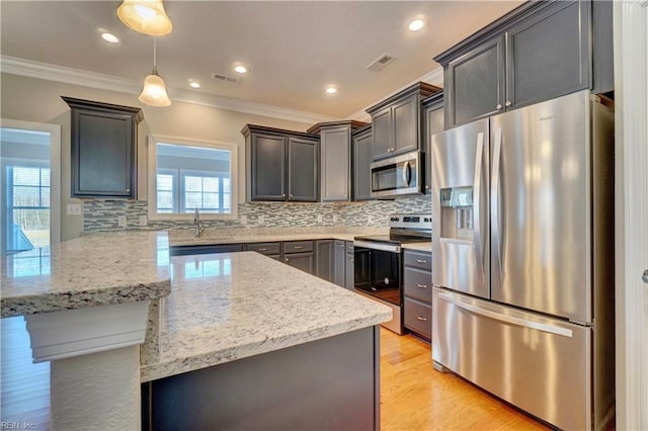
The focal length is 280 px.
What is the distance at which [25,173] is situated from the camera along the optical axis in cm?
431

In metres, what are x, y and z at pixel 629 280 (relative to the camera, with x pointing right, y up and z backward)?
(1.40, -0.30, -1.30)

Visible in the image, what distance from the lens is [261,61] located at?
116 inches

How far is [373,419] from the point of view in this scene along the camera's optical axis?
30.9 inches

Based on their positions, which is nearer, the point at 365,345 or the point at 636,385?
the point at 365,345

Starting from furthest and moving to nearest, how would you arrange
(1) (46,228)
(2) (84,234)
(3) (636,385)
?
(1) (46,228)
(2) (84,234)
(3) (636,385)

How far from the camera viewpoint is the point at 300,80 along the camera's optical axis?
3.37 m

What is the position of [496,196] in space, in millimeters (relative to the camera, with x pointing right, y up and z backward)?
(1014, 110, -1662)

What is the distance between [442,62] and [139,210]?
11.8 ft

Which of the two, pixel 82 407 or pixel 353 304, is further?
pixel 353 304

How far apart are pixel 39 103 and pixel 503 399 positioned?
4896 mm

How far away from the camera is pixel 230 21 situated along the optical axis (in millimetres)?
2350

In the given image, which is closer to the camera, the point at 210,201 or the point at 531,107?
the point at 531,107

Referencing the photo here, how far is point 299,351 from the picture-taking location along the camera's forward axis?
26.8 inches

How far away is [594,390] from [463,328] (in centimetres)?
66

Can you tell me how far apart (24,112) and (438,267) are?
4343mm

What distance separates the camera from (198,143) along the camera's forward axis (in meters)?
3.73

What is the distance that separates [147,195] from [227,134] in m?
1.29

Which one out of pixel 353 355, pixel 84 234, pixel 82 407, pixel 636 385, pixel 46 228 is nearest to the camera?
pixel 82 407

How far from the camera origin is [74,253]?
0.81 metres

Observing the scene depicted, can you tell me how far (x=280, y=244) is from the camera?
3561 millimetres

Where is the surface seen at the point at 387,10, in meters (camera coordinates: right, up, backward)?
(0.49, 1.60, -2.21)

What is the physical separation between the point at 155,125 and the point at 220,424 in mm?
3794
